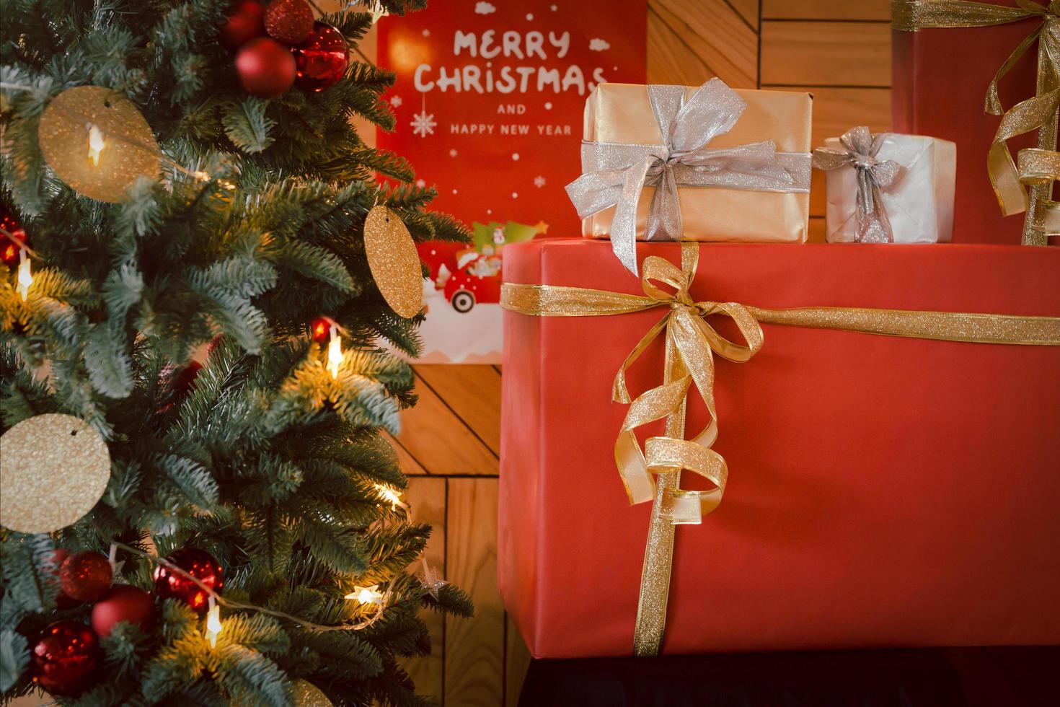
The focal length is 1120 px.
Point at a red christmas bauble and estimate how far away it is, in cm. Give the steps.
Location: (65, 657)
Endpoints: (50, 691), (79, 623)
Apparent span = sqrt((79 - 50)**2 + (691 - 623)**2) = 74 px
Real span ~ 5.3 cm
Distance = focal length * real span / apparent span = 1120 * 5.3 / 74 = 80.2 cm
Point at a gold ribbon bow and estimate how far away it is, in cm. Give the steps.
Location: (676, 388)
Endpoints: (667, 517), (692, 246)
Apparent span = sqrt((692 - 667)**2 + (517 - 246)**2) = 272 px
Real span ~ 24.2 cm
Distance = focal length * real span / apparent span = 1120 * 24.2 / 272 = 99.6 cm
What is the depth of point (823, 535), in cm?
106.6
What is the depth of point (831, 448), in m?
1.060
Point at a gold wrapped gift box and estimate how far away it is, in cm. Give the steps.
Location: (712, 200)
Endpoints: (584, 130), (809, 196)
Apparent span = sqrt((809 - 584)**2 + (196 - 130)**2) = 234 px
Real span ~ 22.4 cm
Distance = focal length * real span / apparent span = 1120 * 22.4 / 234 = 107.2 cm
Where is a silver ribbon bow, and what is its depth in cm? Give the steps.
Location: (680, 165)
Endpoints: (572, 199), (807, 153)
Apparent span = sqrt((807 - 572)**2 + (199 - 153)**2) = 239 px
Real span ~ 22.4 cm
Distance = focal length * real span / apparent span = 1120 * 22.4 / 239 = 105.0 cm
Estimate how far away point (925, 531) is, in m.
1.078
